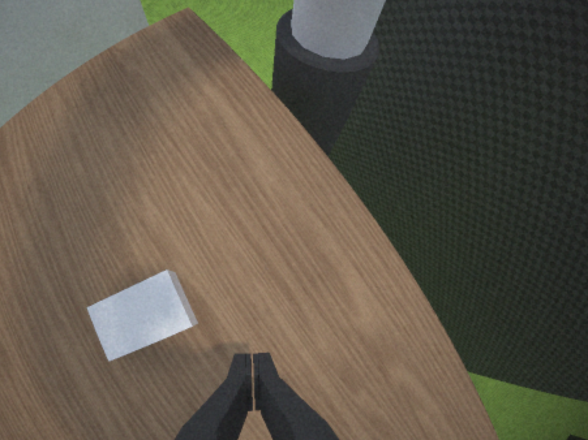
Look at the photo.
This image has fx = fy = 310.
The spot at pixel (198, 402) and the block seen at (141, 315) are three inches apart.
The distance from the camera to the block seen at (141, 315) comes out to six inches.
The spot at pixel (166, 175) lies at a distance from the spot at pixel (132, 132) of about two inches.
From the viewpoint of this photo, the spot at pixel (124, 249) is seven inches away.
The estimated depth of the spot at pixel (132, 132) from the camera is eight inches.
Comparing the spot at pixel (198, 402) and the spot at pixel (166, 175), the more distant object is the spot at pixel (166, 175).
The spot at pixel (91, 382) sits six inches from the camera.
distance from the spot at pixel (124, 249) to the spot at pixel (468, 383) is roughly eleven inches
